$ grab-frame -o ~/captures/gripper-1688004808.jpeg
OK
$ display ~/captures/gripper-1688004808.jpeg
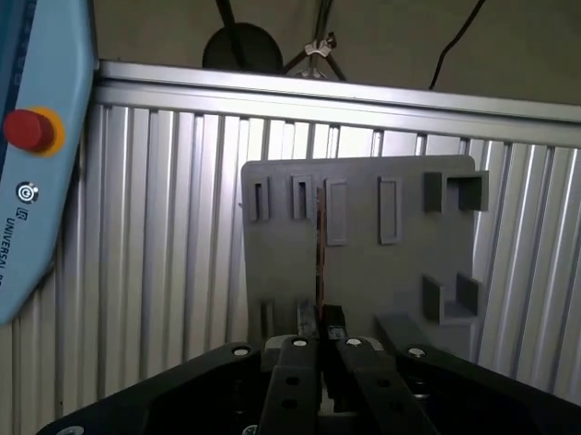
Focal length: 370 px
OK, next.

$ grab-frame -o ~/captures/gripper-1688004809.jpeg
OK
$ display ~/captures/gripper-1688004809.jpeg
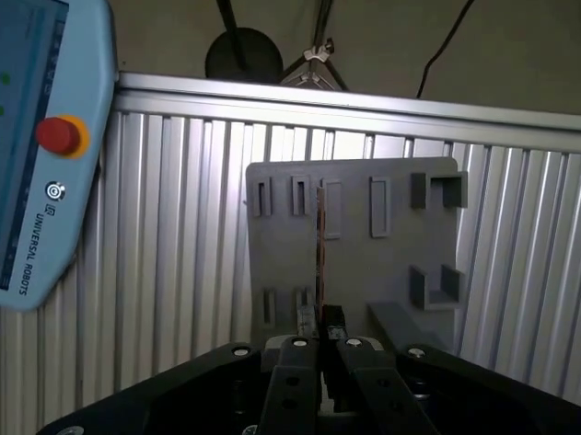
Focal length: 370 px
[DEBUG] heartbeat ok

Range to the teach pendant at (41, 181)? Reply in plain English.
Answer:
In this image, the depth of the teach pendant at (41, 181) is roughly 317 mm.
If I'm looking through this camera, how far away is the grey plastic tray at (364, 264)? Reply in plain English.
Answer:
The distance from the camera to the grey plastic tray at (364, 264) is 362 mm.
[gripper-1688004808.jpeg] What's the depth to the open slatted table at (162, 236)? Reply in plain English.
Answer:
The open slatted table at (162, 236) has a depth from the camera of 330 mm.
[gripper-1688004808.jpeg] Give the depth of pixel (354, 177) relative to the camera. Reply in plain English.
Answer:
Measured from the camera, pixel (354, 177) is 318 mm away.
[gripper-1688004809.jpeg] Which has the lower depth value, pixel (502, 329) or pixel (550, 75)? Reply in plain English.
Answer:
Looking at pixel (502, 329) and pixel (550, 75), what sits nearer the lens is pixel (502, 329).
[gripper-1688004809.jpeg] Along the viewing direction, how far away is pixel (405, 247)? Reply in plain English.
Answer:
The range from the camera to pixel (405, 247) is 362 mm.
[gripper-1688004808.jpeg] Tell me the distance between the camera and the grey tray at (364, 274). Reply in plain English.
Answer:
The grey tray at (364, 274) appears at a camera distance of 329 mm.
